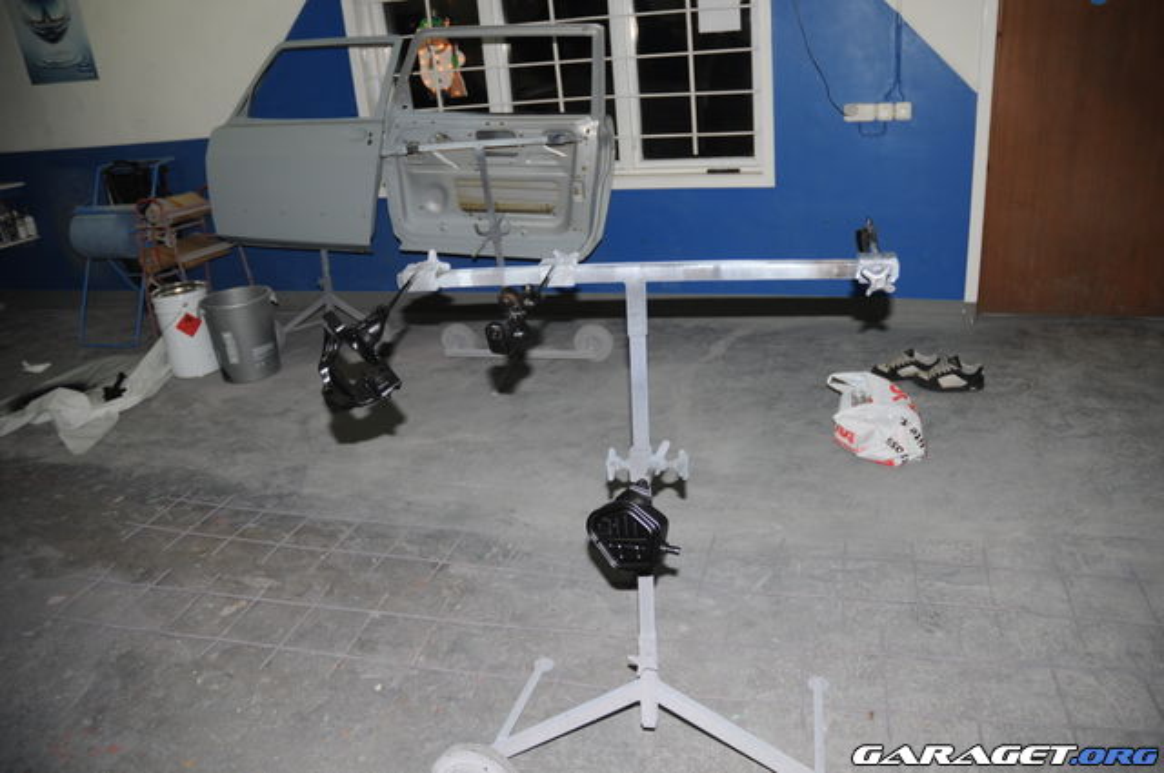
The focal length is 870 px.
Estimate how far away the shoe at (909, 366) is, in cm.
380.6
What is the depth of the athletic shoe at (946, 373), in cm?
368.3
